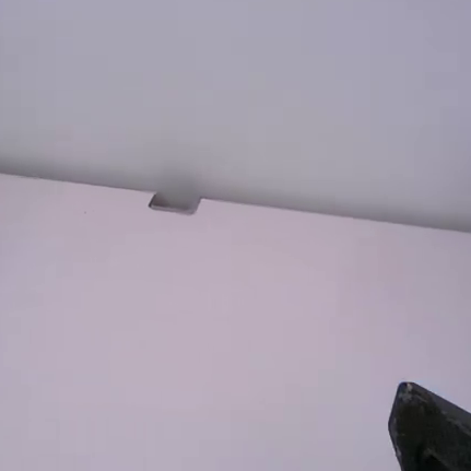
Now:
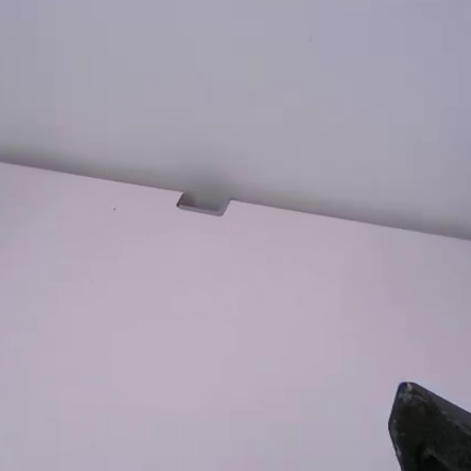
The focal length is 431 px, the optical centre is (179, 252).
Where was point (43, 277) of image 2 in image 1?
[16, 283]
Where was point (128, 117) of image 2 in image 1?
[97, 120]
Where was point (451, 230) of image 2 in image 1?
[418, 219]
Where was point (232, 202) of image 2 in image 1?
[203, 201]
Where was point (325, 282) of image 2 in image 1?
[296, 275]
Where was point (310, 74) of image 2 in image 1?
[272, 71]
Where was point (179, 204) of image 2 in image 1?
[151, 205]
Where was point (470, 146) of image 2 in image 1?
[429, 137]
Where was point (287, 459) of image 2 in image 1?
[262, 452]
